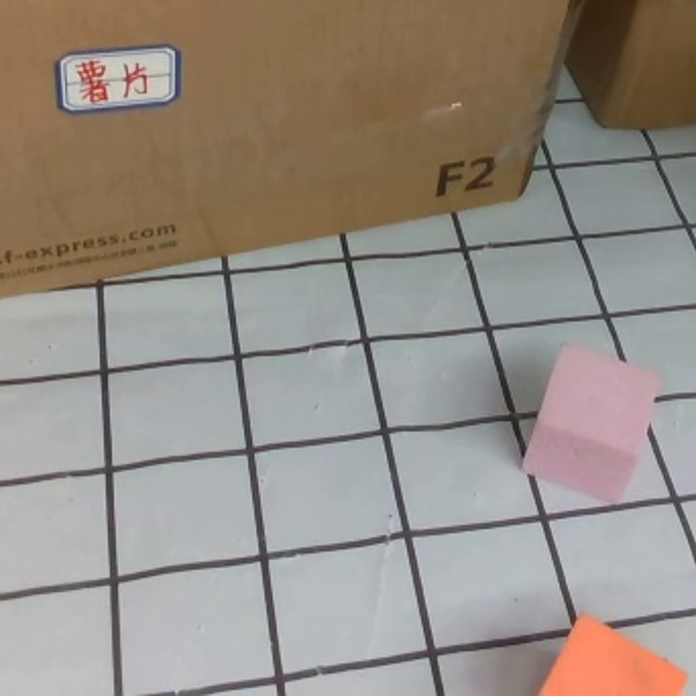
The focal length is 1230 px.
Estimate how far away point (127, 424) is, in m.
0.425
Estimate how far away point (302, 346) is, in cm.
45.2
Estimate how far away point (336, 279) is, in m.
0.474
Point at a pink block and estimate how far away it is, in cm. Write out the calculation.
Pixel: (591, 432)
Edge pixels: (573, 489), (615, 359)
Span in pixels = sqrt((615 - 573)^2 + (489 - 359)^2) = 137 px
Actual span: about 4.6 cm
Depth = focal length * actual span / span in pixels = 1230 * 4.6 / 137 = 41.3 cm
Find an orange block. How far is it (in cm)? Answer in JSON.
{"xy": [599, 664], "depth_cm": 34.7}
